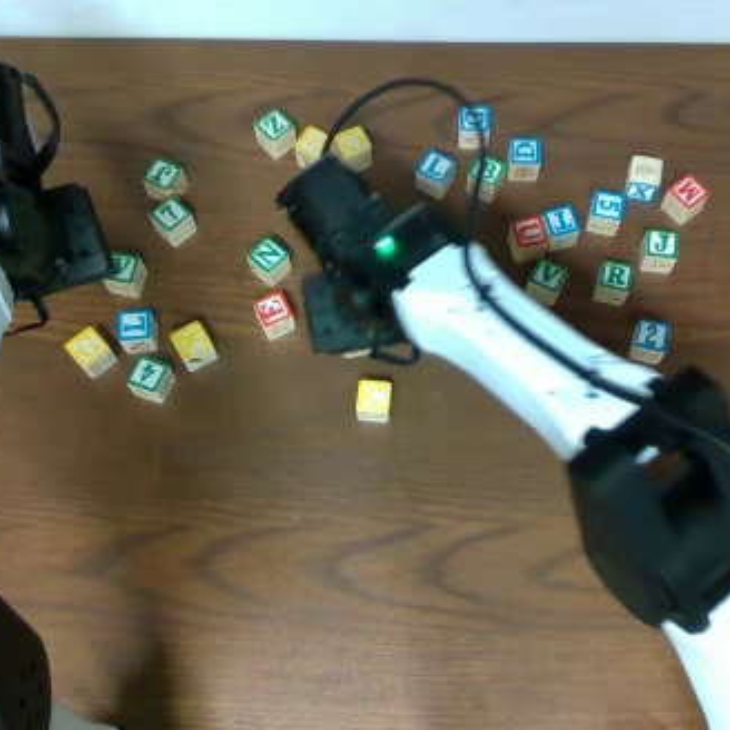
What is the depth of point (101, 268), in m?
0.712
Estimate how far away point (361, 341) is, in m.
0.834
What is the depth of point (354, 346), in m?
0.833
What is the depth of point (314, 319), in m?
0.828
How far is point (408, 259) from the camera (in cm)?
64.7
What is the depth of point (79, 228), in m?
0.709
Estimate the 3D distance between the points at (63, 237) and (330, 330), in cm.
22.4
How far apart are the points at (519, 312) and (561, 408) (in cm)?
7.5
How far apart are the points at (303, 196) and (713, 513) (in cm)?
35.9
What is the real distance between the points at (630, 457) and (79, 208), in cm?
42.3
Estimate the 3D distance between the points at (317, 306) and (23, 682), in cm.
43.0
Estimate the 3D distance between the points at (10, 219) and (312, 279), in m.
0.322
